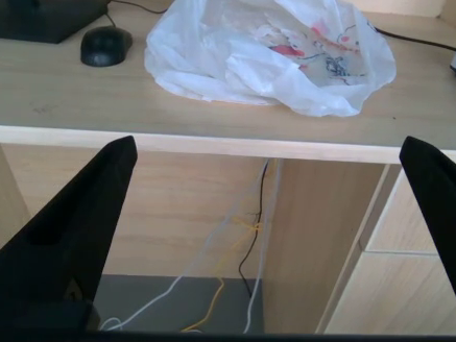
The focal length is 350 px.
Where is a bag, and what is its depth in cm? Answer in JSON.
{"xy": [312, 54], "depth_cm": 48.4}
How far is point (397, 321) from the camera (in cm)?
51.4
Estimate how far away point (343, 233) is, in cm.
46.2
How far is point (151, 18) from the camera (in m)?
0.57
